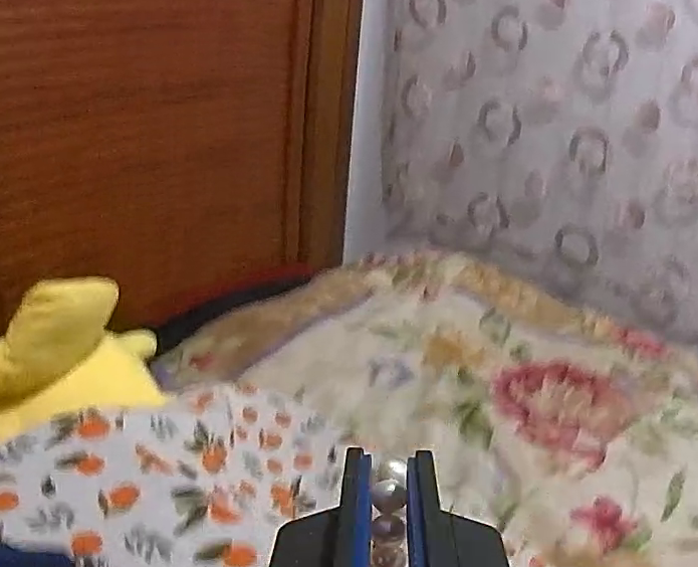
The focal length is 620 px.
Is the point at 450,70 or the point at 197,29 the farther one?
the point at 450,70

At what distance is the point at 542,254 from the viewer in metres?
2.041

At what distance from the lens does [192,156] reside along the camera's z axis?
1.073m

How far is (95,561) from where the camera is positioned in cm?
32.6

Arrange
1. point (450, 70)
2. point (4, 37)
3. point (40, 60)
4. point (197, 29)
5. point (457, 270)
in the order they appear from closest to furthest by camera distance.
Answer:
point (4, 37) → point (40, 60) → point (197, 29) → point (457, 270) → point (450, 70)

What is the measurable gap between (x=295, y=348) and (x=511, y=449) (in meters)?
0.388

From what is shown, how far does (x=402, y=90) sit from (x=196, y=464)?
1.867 meters

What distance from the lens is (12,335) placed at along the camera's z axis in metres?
0.562

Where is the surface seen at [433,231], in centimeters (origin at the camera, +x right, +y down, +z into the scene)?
(31.0, -19.2, 227.0)

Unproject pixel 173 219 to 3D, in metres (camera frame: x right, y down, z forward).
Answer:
(-0.315, -0.116, 1.076)

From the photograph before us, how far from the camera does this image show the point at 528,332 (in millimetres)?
1234

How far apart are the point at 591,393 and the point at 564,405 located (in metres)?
0.075

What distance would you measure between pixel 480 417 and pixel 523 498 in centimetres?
19.7

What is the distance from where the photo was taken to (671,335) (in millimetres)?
1843

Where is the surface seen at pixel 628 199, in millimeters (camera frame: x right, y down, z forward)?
(878, -275, 1810)

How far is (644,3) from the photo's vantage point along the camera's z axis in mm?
1599

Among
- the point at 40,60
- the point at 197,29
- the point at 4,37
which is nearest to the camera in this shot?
the point at 4,37

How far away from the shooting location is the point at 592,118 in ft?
5.927

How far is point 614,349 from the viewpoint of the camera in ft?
3.853

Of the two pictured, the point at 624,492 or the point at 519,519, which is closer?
the point at 519,519

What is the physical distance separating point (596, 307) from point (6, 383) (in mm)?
1846

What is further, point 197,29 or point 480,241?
point 480,241

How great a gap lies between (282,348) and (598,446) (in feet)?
1.763
